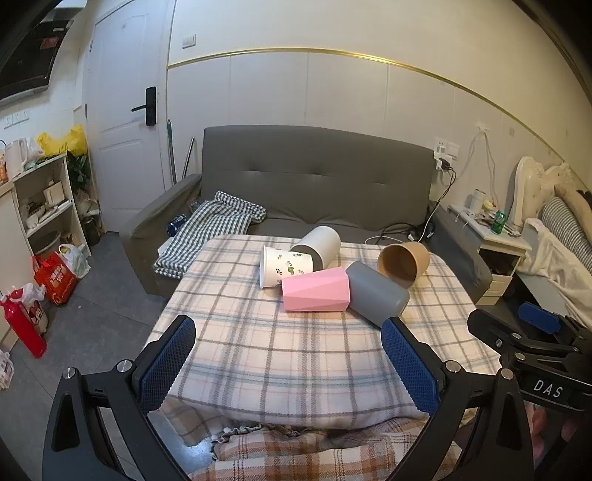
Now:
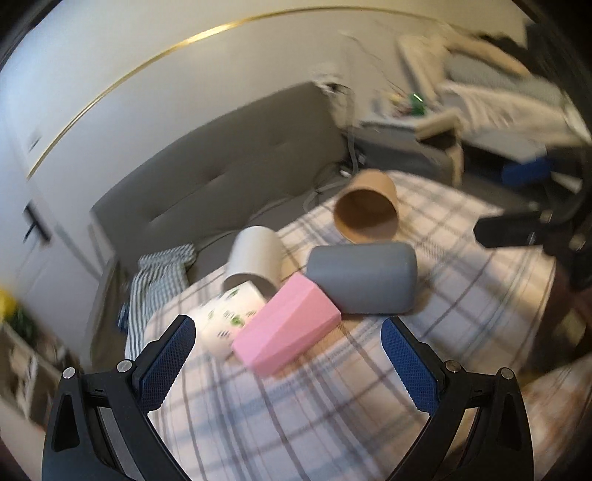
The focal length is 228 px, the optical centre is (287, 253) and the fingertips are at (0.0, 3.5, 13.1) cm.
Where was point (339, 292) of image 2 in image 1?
[355, 292]
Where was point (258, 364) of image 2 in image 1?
[289, 297]
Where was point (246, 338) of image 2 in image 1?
[290, 281]
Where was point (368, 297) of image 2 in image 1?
[369, 306]
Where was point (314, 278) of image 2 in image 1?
[348, 275]
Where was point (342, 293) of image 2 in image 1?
[357, 294]
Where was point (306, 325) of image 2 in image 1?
[327, 295]
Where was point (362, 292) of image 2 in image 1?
[368, 299]
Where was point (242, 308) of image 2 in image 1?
[298, 266]
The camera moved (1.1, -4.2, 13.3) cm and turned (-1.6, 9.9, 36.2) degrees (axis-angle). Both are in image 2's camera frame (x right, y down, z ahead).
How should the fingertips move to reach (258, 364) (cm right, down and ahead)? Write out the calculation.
Match in image 1: (289, 297)
Lens distortion: too large to triangulate
Depth ≈ 18.3 cm
Right of the camera ≈ -2.6 cm
Down from the camera ≈ 9.8 cm
Offset = (right, down, depth) - fingertips = (-2.6, 9.8, 18.3) - (0.0, 3.5, 13.1) = (-2.6, 6.3, 5.2) cm
Would closing now pinch that exact spot? no
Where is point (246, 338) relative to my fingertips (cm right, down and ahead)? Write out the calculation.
Match in image 1: (290, 281)
Lens distortion: too large to triangulate
Depth ≈ 19.3 cm
Right of the camera ≈ -3.7 cm
Down from the camera ≈ 7.7 cm
Offset = (right, down, depth) - fingertips = (-3.7, 7.7, 19.3) - (0.0, 3.5, 13.1) = (-3.7, 4.2, 6.2) cm
Would closing now pinch that exact spot? no
